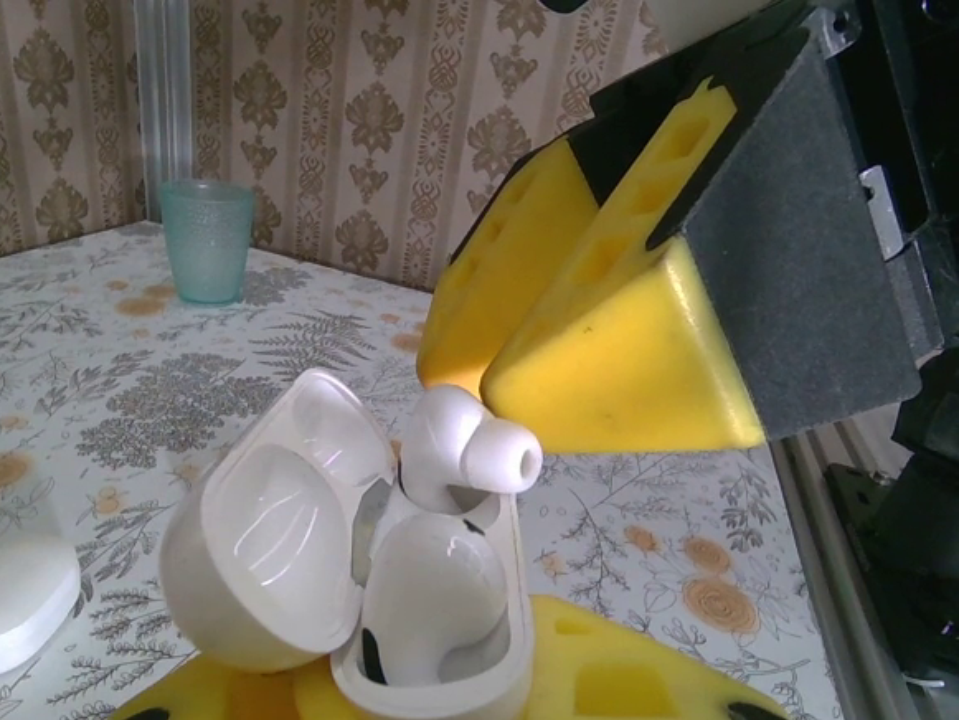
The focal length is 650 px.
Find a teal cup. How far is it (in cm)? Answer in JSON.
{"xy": [208, 215], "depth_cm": 53.3}
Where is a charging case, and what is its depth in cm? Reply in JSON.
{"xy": [268, 544], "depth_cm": 6.4}
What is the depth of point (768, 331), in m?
0.091
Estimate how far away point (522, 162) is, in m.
0.155
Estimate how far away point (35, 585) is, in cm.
25.3
